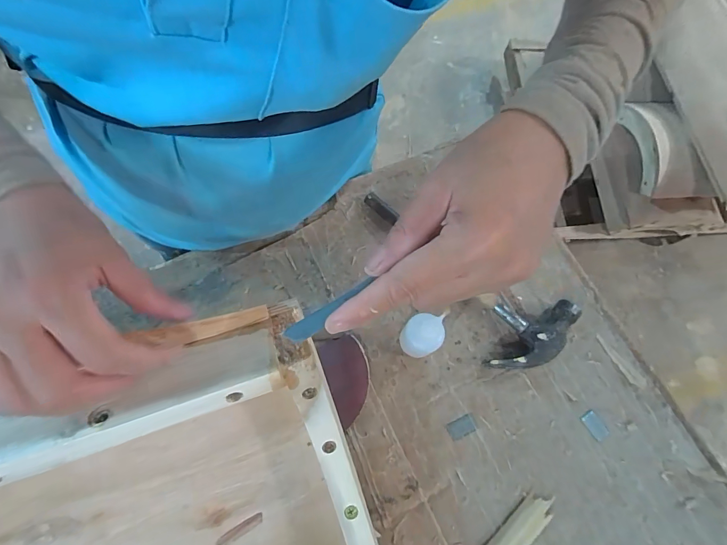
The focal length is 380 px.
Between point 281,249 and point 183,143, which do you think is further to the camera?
point 281,249

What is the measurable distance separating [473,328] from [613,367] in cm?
13.7

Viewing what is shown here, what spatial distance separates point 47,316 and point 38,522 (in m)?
0.20

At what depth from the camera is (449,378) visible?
0.36 meters

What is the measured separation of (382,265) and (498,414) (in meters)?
0.24

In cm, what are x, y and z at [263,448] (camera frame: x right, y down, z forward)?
(-7.7, 13.6, 29.4)

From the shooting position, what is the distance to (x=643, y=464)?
0.34m

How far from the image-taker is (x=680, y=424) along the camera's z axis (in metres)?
0.35

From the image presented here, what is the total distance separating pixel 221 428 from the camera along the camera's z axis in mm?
282

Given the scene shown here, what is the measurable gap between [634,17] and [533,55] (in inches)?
55.89

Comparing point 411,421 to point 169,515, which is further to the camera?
point 411,421

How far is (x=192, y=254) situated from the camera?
1.296 ft

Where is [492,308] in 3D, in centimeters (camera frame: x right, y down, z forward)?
(12.6, 3.5, 37.2)

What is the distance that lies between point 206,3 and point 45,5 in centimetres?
7.7

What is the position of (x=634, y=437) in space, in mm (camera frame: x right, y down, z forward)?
(246, 149, 346)

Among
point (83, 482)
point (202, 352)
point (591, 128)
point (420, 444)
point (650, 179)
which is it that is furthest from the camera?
point (650, 179)

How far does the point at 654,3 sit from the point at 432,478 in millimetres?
359

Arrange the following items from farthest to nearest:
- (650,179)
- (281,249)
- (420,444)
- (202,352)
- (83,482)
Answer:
(650,179) > (281,249) > (420,444) > (83,482) > (202,352)

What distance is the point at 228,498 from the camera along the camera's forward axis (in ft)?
0.97

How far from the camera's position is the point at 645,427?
350 mm

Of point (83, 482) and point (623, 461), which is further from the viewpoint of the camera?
point (623, 461)

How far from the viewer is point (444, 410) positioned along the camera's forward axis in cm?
35.0

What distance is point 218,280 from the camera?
0.38m
